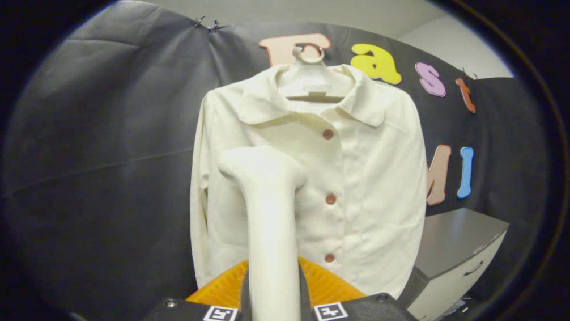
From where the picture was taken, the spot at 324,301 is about 2.6 inches away.
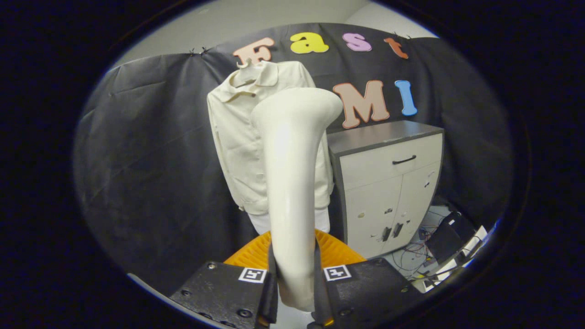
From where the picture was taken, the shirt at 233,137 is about 18.7 inches away.
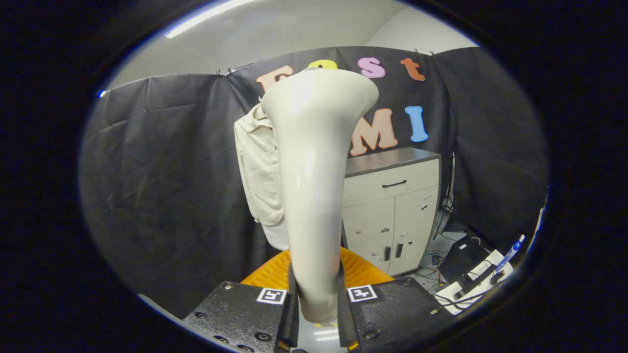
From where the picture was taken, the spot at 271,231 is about 28.7 inches away.
